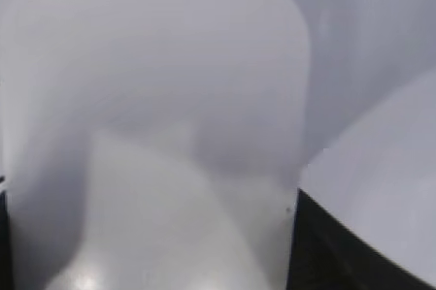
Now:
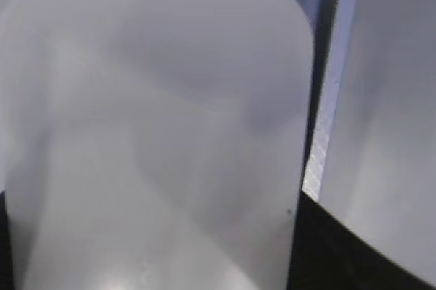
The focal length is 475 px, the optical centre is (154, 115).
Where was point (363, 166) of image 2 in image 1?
out of view
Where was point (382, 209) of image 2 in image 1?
out of view
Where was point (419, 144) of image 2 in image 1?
out of view
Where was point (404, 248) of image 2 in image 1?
out of view
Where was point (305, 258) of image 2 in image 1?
on the gripper
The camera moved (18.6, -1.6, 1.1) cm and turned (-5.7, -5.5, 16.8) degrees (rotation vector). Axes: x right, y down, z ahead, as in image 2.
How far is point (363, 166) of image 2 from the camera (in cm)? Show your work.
Match in image 1: out of view, so can't triangulate
Depth by eye ≈ 14.9 cm
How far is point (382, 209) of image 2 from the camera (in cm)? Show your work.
Match in image 1: out of view, so can't triangulate
Depth by eye ≈ 15.8 cm
